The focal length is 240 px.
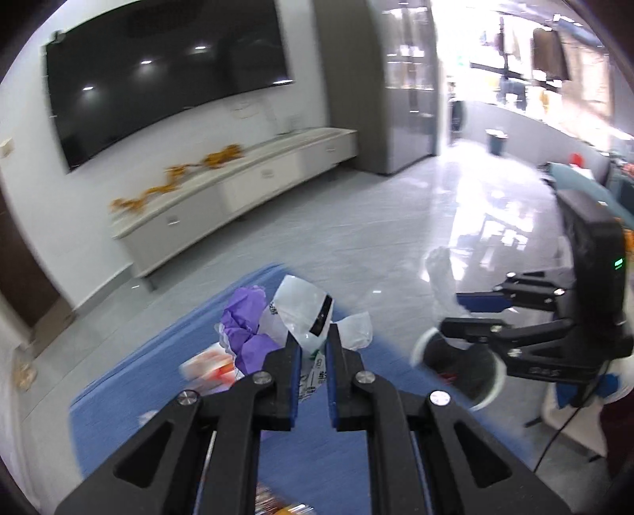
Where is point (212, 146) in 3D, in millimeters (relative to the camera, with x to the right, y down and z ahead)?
(-626, -747, 1282)

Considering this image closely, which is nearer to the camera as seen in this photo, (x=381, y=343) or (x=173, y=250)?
(x=381, y=343)

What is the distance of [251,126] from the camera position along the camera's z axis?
4.598 ft

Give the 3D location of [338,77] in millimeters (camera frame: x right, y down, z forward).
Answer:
(192, -1469, 1453)

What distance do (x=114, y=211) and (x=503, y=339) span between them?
56.76 inches

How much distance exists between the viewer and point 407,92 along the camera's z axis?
4.659ft

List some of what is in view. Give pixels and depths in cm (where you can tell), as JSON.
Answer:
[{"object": "white printed plastic bag", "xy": [305, 313], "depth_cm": 11.1}, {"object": "long white TV cabinet", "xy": [238, 186], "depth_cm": 128.2}, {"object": "round bin", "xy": [460, 369], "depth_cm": 57.1}, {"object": "blue mat", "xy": [159, 380], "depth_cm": 30.3}, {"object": "large black screen", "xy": [159, 75]}]

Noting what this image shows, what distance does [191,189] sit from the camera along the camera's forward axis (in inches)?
42.96

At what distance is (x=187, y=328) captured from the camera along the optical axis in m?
0.380

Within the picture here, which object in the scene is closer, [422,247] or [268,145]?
[422,247]

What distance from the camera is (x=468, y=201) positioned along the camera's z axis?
1.466 metres

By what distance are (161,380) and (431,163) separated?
2525mm

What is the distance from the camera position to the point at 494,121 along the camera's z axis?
223.3cm

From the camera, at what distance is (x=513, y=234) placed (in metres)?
1.144

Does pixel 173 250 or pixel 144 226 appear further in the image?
pixel 173 250

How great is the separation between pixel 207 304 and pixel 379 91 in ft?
5.613

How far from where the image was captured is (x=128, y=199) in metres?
1.044

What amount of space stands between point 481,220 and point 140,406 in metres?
1.773
